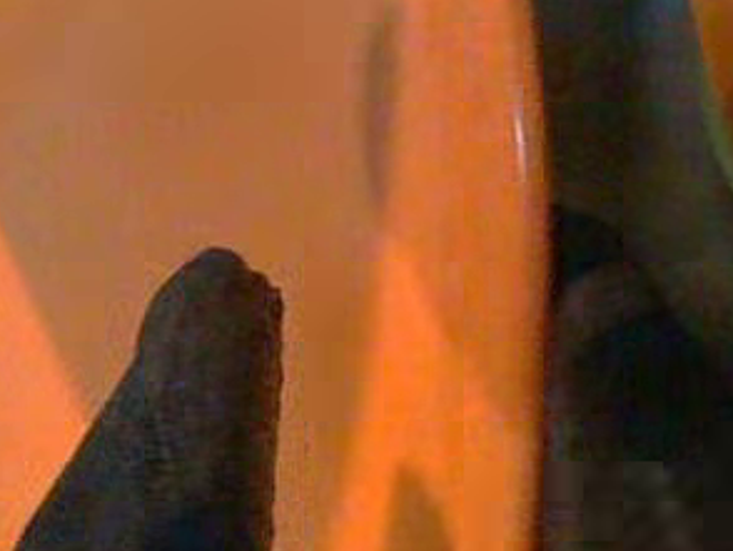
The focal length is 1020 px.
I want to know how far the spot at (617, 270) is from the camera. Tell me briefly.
Approximately 84 mm.

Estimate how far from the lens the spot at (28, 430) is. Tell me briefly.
213 mm or so.

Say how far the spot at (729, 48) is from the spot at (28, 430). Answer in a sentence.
That's roughly 267 mm.

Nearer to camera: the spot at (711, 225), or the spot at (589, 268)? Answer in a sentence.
It looks like the spot at (589, 268) is nearer.

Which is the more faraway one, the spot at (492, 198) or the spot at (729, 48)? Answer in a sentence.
It's the spot at (729, 48).

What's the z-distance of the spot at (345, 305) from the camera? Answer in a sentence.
The depth is 129 mm.

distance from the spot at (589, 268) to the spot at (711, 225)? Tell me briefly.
Around 343 mm.

